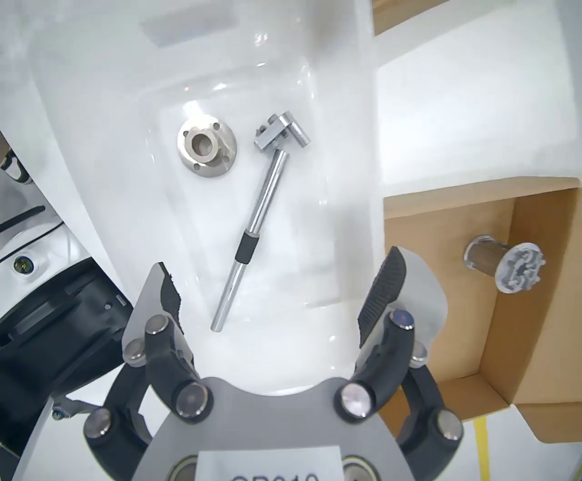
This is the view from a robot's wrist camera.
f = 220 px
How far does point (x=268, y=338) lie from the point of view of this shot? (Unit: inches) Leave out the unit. 11.7
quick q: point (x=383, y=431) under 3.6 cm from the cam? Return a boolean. false
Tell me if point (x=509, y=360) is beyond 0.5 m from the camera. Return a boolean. false
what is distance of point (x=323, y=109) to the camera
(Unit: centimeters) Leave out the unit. 21.3
